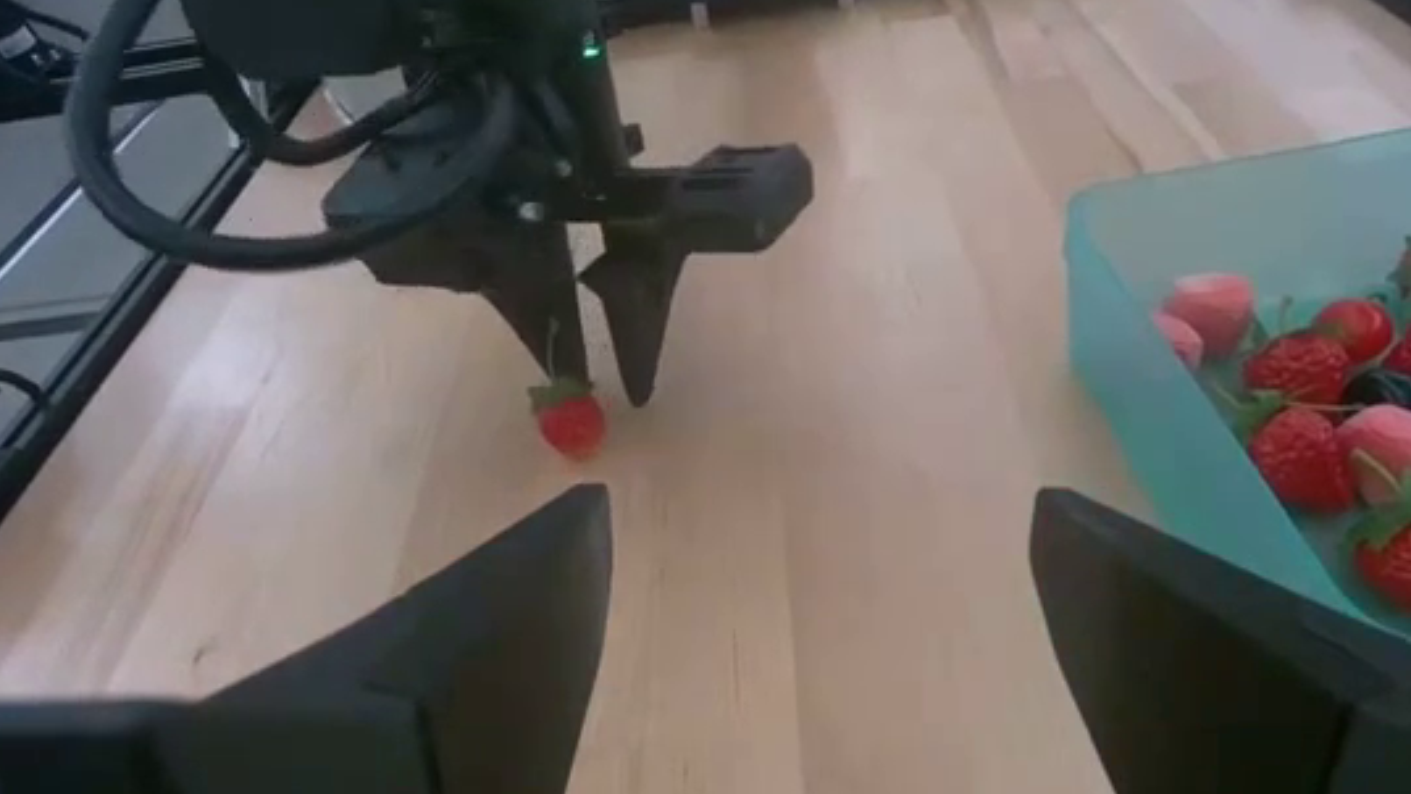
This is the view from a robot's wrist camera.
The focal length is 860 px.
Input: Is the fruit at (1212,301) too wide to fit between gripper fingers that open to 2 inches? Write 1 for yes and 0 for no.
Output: 0
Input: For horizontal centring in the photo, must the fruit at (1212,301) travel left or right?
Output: Left
